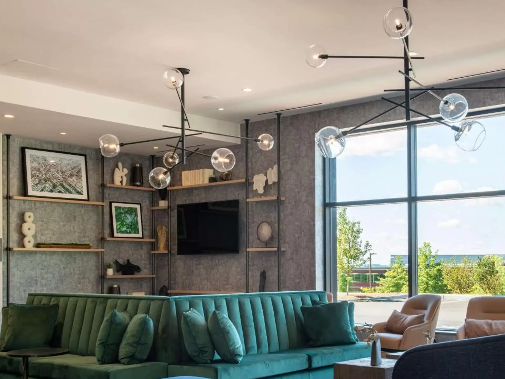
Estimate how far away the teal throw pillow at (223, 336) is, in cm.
504.3
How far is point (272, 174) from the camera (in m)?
8.961
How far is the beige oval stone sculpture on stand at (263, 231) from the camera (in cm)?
900.8
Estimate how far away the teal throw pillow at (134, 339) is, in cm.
505.1
